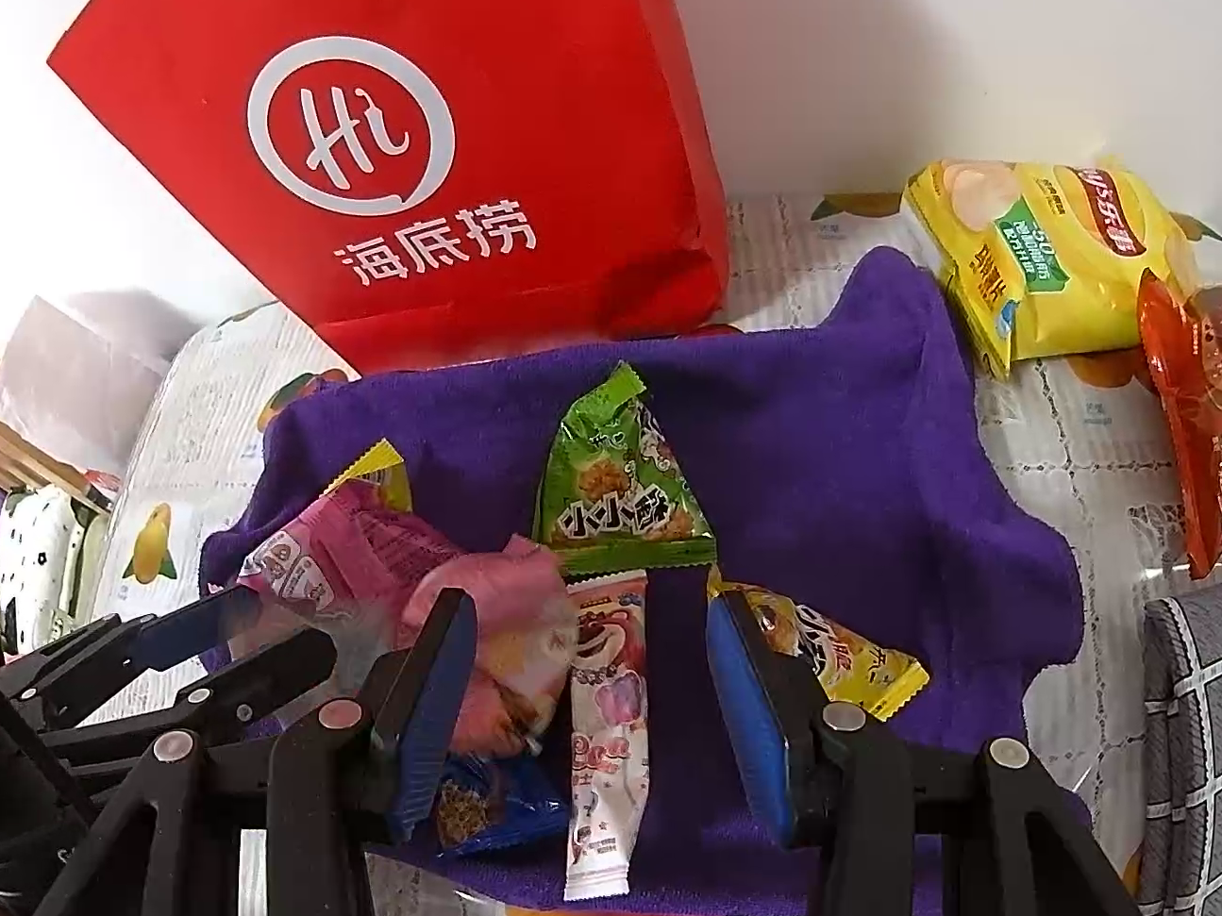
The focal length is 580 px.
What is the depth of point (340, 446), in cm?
28.6
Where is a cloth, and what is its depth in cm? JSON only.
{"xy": [845, 483], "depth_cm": 21.0}
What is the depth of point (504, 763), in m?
0.17
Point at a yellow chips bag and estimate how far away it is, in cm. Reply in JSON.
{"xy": [1049, 254], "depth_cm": 17.7}
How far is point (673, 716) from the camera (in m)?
0.19
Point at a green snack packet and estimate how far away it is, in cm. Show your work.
Pixel: (619, 505)
Endpoints: (536, 520), (675, 457)
Size in the image = sqrt((675 - 536)^2 + (520 - 457)^2) = 153 px
True size ≈ 5.8 cm
Distance from the camera = focal length * true size / size in the image = 580 * 5.8 / 153 = 22.0 cm
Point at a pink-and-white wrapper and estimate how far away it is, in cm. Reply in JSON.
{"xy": [609, 692], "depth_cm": 17.3}
